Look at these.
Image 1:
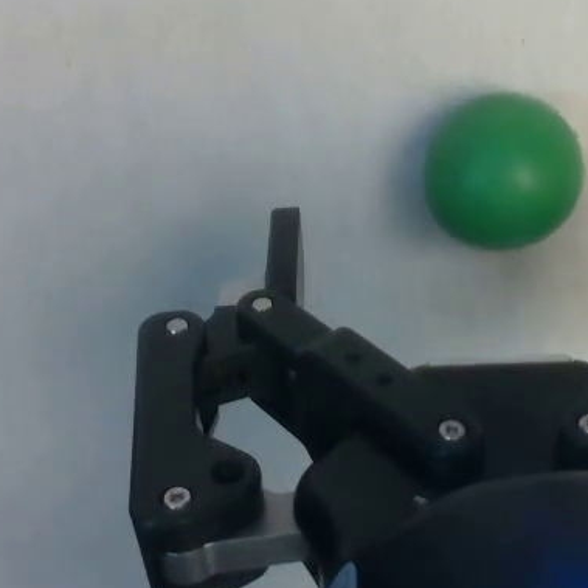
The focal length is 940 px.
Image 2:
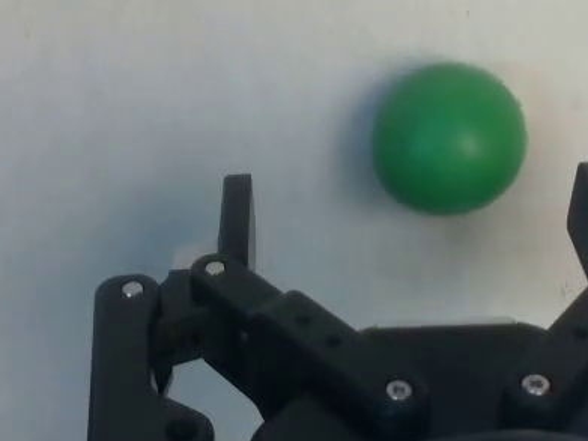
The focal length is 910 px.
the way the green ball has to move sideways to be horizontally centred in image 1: left.
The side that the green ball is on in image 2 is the right.
